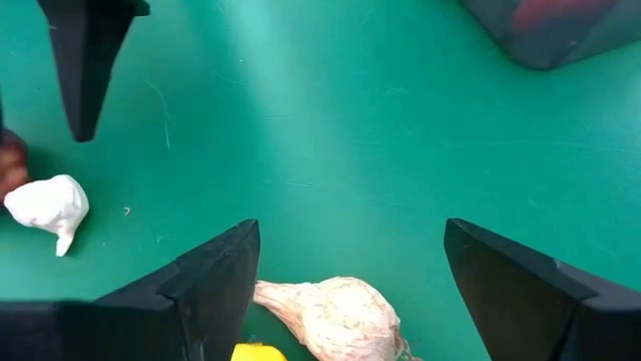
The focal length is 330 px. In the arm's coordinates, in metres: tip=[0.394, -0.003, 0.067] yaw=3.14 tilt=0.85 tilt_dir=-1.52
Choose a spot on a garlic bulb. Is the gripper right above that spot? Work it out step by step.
Garlic bulb: pixel (336, 311)
Spot straight below the gripper: (349, 270)
Offset right in the picture: about -0.007 m
Offset up in the picture: about -0.018 m
Picture right, in the arm's axes = (cos(yaw), sin(yaw)) = (cos(3.14), sin(3.14)) = (-1.000, 0.002)
Picture up, in the arm's axes = (-sin(yaw), cos(yaw)) = (-0.002, -1.000)
Move = offset right * picture right + offset up * picture up = -0.007 * (-1.000, 0.002) + (-0.018) * (-0.002, -1.000) = (0.007, 0.018) m
Goal = tip + move = (0.394, -0.003) + (0.007, 0.018) = (0.401, 0.015) m
Distance to move = sqrt(0.007^2 + 0.018^2) = 0.019 m
Lined up (within 0.02 m)? 0.019 < 0.02, so yes
